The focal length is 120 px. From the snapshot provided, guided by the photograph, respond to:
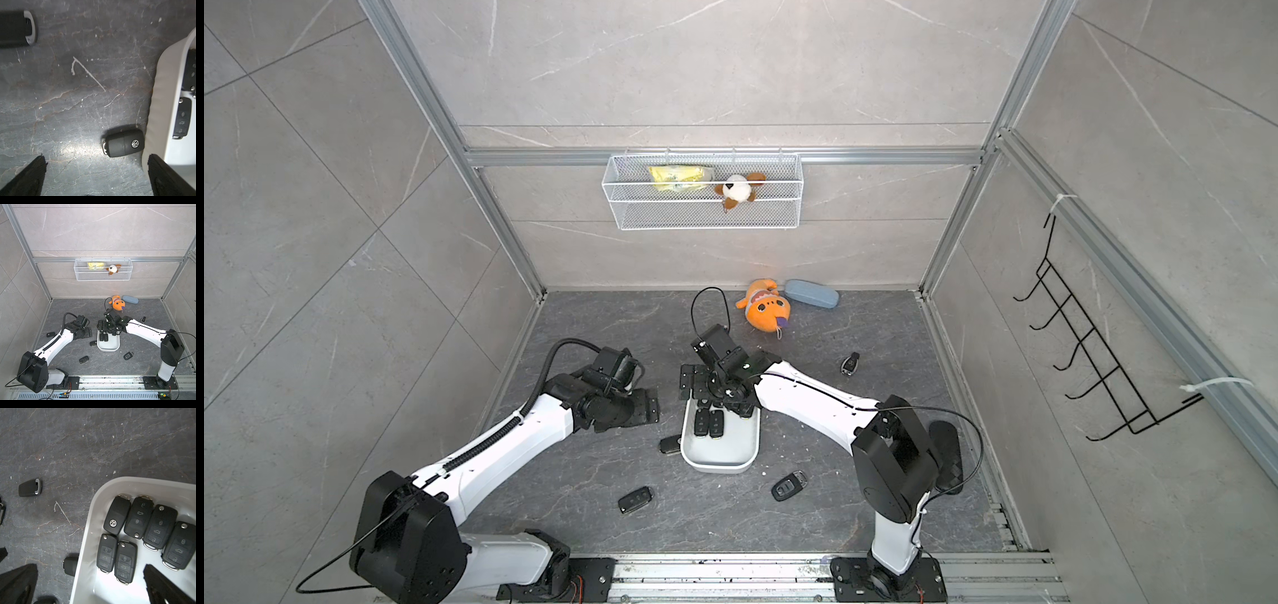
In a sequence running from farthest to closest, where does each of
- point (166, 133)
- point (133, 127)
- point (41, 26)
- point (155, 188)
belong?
point (133, 127), point (41, 26), point (166, 133), point (155, 188)

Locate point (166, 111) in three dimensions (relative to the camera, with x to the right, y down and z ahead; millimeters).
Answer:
(87, 16, 154)

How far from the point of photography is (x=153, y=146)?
176mm

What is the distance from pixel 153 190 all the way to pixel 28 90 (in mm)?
181

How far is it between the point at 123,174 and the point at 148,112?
0.362 feet

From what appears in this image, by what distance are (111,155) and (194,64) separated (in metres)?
0.192

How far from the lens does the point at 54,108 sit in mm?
182

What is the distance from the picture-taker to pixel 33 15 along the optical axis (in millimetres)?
165

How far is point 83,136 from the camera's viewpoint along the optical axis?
19.4 cm

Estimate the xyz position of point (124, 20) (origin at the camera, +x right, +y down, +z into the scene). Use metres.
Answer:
(0.041, -0.114, 0.187)

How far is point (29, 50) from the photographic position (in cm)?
16.9

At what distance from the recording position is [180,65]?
5.40 inches

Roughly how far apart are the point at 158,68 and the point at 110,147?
0.138 metres

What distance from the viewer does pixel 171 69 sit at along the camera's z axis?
0.502 feet

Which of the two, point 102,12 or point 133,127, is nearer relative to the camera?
point 102,12

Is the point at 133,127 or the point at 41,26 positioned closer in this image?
the point at 41,26

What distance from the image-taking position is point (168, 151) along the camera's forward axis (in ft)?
0.479

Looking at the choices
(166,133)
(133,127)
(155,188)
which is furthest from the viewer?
(133,127)

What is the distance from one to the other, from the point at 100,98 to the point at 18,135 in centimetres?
13.2

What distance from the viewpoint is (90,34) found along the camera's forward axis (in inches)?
7.11

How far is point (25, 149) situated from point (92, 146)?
0.332 ft

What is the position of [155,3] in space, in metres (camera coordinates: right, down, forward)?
(0.094, -0.144, 0.193)

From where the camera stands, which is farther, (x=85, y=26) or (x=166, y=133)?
(x=85, y=26)
